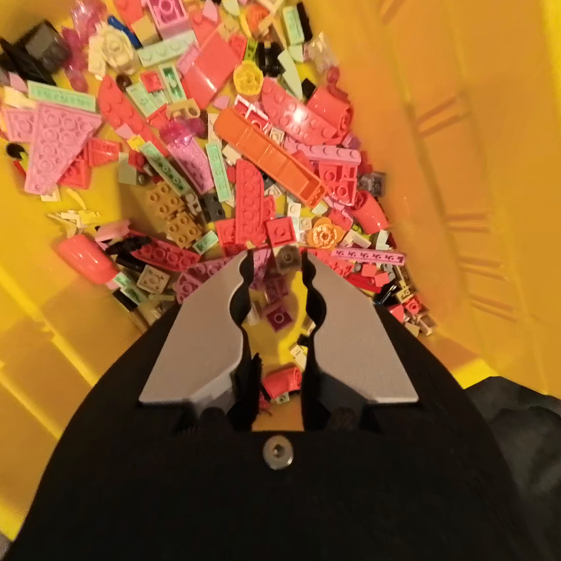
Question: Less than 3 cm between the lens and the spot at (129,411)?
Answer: no

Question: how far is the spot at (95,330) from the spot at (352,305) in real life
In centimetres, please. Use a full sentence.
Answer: The spot at (352,305) and the spot at (95,330) are 14.0 cm apart.

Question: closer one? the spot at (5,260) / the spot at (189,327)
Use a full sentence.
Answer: For the spot at (5,260) versus the spot at (189,327), closer to the camera is the spot at (189,327).

